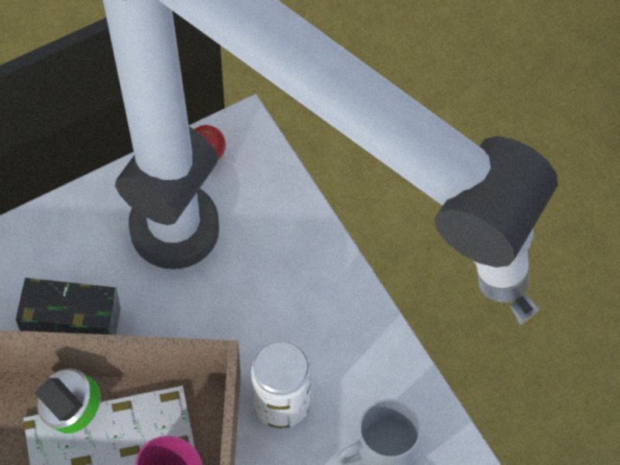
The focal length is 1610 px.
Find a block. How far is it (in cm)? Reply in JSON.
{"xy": [58, 399], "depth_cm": 213.4}
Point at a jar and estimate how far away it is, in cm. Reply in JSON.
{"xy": [280, 384], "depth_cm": 214.0}
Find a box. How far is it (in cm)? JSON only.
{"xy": [67, 308], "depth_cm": 225.8}
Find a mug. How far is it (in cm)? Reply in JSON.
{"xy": [385, 435], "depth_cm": 224.4}
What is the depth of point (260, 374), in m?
2.146
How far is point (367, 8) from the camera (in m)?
3.702
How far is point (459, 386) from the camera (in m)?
3.269
